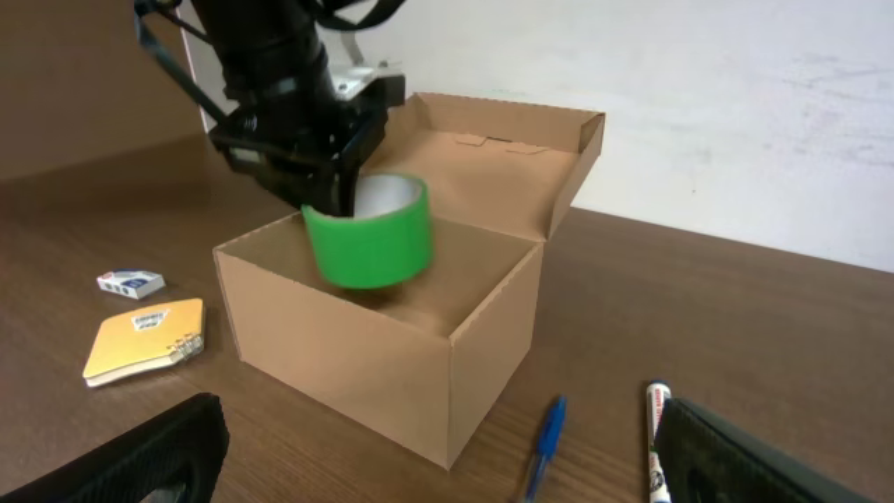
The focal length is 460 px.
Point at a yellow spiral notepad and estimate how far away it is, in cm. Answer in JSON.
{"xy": [147, 337], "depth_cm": 36.4}
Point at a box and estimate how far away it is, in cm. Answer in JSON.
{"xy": [405, 354], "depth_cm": 24.6}
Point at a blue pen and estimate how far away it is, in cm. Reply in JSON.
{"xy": [548, 442], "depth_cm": 28.8}
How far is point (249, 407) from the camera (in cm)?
32.1
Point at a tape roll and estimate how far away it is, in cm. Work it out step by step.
Location: (373, 245)
Edge pixels: (312, 249), (430, 216)
Span in the image = √((430 − 312)² + (249 − 216)²) = 123 px
Actual span ≈ 8.5 cm
Depth = focal length × actual span / span in the image = 460 × 8.5 / 123 = 31.8 cm
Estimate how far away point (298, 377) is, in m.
0.324
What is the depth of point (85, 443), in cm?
29.4
